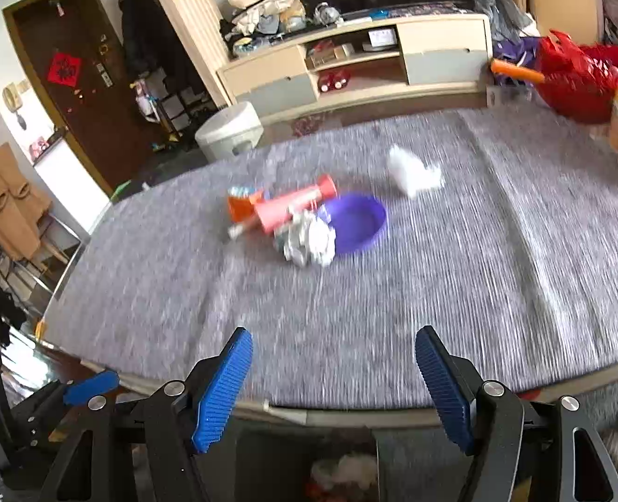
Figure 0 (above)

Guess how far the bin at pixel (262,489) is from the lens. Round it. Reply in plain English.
About 41 centimetres.
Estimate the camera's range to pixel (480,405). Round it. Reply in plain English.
About 6 centimetres from the camera.
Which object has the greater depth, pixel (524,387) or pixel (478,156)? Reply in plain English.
The farther one is pixel (478,156).
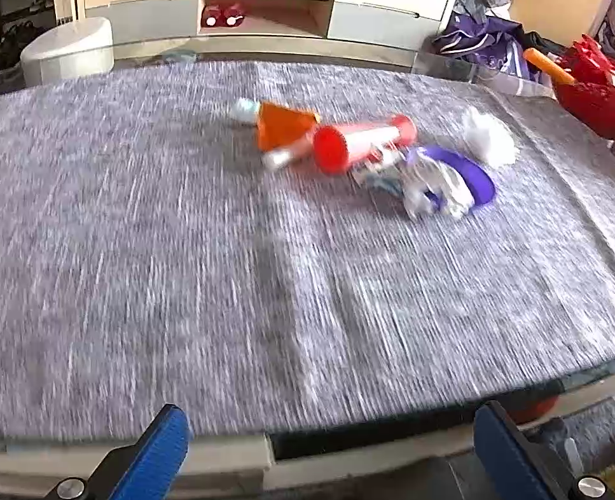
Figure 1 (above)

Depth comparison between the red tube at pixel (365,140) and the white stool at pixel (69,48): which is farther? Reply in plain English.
I think the white stool.
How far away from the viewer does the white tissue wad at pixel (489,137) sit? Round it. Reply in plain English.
The white tissue wad at pixel (489,137) sits about 32 centimetres away.
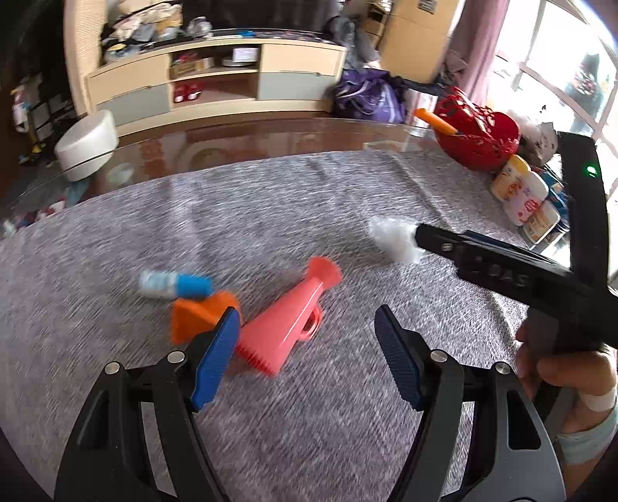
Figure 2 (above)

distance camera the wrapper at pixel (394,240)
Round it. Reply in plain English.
Roughly 20 centimetres from the viewpoint.
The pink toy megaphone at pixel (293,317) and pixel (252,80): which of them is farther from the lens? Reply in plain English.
Pixel (252,80) is further away.
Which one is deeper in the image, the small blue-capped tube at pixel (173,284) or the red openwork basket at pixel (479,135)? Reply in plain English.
The red openwork basket, I'd say.
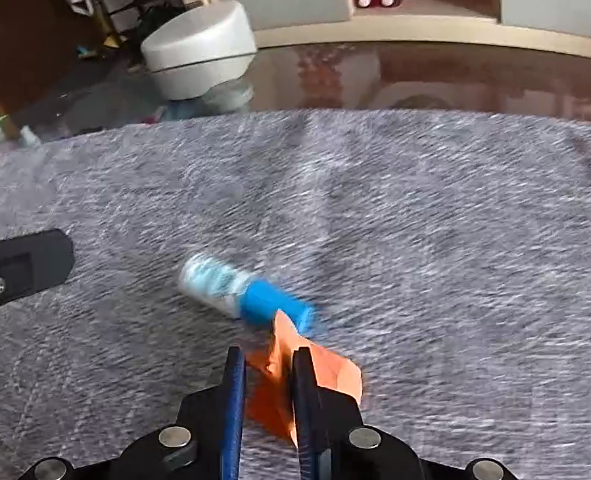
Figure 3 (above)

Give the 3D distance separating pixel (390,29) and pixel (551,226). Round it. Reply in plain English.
Just about 127 centimetres.
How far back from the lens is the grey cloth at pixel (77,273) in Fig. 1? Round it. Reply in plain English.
The camera is 20 centimetres from the grey cloth at pixel (77,273) in Fig. 1.
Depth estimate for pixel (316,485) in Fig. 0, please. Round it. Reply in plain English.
The depth is 40 centimetres.
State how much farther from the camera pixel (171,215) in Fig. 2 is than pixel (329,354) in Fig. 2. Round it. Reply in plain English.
Estimated 5 centimetres.
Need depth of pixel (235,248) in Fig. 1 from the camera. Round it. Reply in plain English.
That's 23 centimetres.
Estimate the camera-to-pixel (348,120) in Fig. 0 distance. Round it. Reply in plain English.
Its depth is about 50 centimetres.
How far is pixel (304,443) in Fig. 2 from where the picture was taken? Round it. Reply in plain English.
The depth is 12 centimetres.
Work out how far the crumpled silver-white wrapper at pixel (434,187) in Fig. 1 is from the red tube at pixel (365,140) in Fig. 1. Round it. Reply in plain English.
Close to 6 centimetres.
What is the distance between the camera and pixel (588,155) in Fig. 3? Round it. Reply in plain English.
Around 19 centimetres.
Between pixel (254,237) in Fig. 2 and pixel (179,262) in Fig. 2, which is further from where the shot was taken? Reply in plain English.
The farther one is pixel (254,237) in Fig. 2.
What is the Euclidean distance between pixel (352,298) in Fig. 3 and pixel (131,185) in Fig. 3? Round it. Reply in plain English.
It's about 18 centimetres.
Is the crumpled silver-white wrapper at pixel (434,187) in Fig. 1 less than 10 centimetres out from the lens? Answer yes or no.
no
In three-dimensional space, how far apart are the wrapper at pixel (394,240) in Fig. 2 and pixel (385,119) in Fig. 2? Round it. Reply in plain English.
Close to 137 centimetres.
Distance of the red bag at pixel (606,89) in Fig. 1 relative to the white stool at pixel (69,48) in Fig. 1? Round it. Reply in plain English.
129 centimetres
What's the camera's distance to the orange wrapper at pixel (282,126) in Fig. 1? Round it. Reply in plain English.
About 28 centimetres.
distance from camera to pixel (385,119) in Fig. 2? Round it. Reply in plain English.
About 126 centimetres from the camera.
